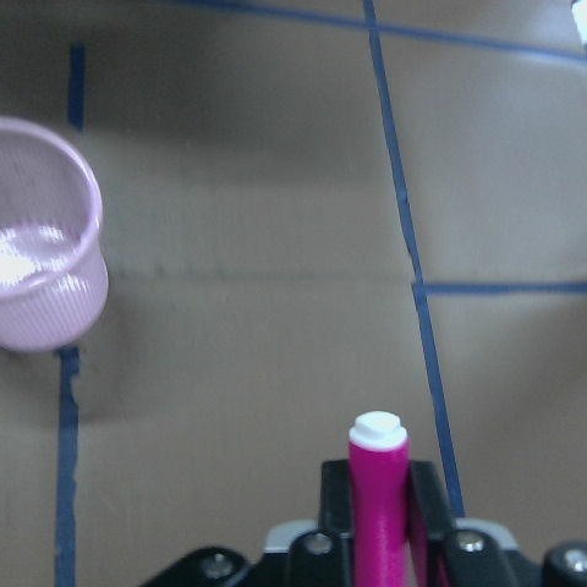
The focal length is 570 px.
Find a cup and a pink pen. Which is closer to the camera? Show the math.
Cup: at (22, 207), depth ≈ 32.5 cm
Pink pen: at (378, 437), depth ≈ 14.4 cm
Comparison: 14.4 < 32.5
Closer: pink pen
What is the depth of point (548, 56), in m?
0.570
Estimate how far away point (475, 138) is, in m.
0.500
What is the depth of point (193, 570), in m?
0.103
